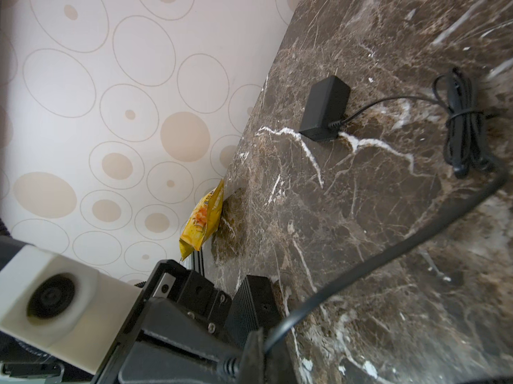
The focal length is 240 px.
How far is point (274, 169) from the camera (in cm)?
32.7
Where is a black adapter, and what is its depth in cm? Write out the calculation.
Position in the image: (324, 109)
Opposite edges: (306, 102), (344, 114)
Size in the image = sqrt((344 - 306)^2 + (114 - 102)^2) = 40 px
Real size: about 3.9 cm
Distance from the camera = focal length * real size / size in the image = 240 * 3.9 / 40 = 23.4 cm
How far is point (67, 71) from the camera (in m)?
0.415
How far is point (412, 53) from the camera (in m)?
0.180
